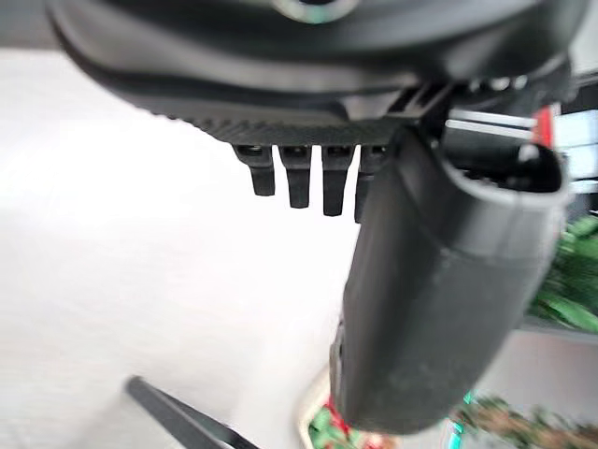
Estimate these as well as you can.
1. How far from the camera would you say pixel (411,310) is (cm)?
6.3
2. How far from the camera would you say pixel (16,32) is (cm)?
38.6
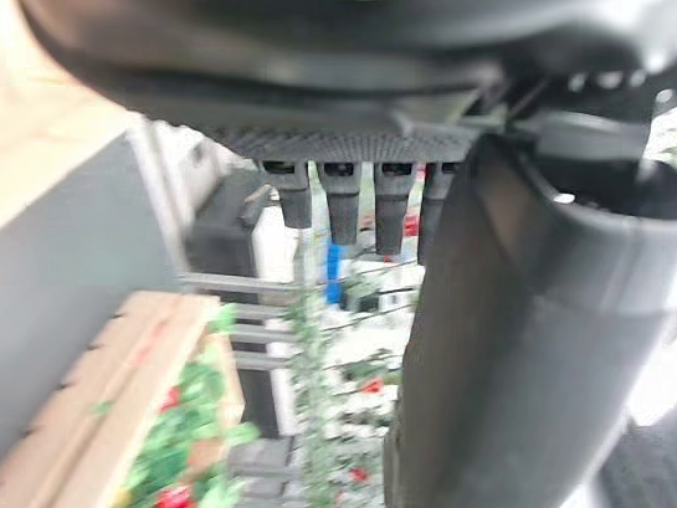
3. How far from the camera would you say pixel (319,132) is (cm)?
6.7
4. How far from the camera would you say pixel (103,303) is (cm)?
64.1
